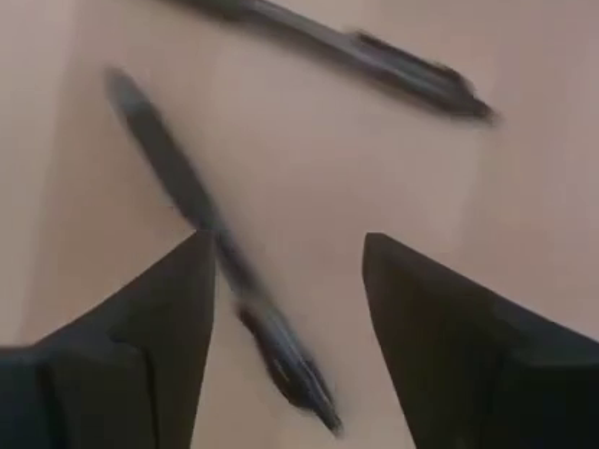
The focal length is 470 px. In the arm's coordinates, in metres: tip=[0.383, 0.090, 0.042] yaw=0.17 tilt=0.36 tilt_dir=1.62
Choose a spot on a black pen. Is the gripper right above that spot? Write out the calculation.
Black pen: at (401, 71)
Where the gripper would land: (266, 244)
Error right in the picture ~ 0.043 m
Error up in the picture ~ 0.057 m
Picture right, in the arm's axes = (cos(yaw), sin(yaw)) = (cos(0.17), sin(0.17)) = (0.986, 0.169)
Picture up, in the arm's axes = (-sin(yaw), cos(yaw)) = (-0.169, 0.986)
Move = error right * picture right + error up * picture up = 0.043 * (0.986, 0.169) + 0.057 * (-0.169, 0.986) = (0.033, 0.063) m
Target = tip + move = (0.383, 0.090) + (0.033, 0.063) = (0.416, 0.153) m
Distance to move = sqrt(0.033**2 + 0.063**2) = 0.071 m
Lined up (within 0.02 m)? 0.071 >= 0.02, so no
